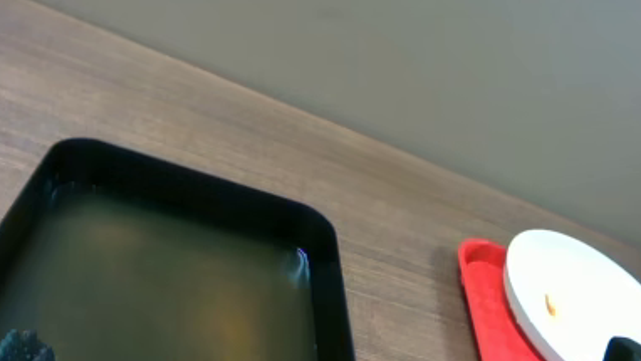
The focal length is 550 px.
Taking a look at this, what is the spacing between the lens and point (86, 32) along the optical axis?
0.55 metres

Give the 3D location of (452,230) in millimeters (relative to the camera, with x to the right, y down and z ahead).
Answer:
(127, 48, 525)

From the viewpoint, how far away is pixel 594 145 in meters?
0.64

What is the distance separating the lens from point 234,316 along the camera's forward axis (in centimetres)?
32.1

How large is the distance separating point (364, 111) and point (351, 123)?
21mm

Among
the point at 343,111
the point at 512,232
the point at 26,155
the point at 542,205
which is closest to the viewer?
the point at 26,155

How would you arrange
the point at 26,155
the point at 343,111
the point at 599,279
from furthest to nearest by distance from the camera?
the point at 343,111 → the point at 599,279 → the point at 26,155

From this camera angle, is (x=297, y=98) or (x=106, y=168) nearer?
(x=106, y=168)

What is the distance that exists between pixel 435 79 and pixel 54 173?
410mm

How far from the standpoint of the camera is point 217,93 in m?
0.56

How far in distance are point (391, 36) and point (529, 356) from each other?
1.122 ft

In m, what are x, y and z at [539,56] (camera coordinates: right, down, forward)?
(0.238, -0.135, 0.587)

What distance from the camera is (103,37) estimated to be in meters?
0.55

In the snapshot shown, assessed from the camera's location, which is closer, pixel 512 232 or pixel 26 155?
pixel 26 155

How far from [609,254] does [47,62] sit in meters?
0.63

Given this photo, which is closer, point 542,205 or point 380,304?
point 380,304

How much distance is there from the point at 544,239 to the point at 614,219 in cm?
25.3

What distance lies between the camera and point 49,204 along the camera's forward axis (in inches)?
12.93

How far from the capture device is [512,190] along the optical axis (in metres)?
0.68

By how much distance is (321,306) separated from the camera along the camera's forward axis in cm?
34.5

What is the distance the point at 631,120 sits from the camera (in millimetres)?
626

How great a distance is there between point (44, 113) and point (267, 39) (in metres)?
0.25

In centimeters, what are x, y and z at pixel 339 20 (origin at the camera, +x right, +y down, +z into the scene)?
(2.0, -16.7, 56.9)
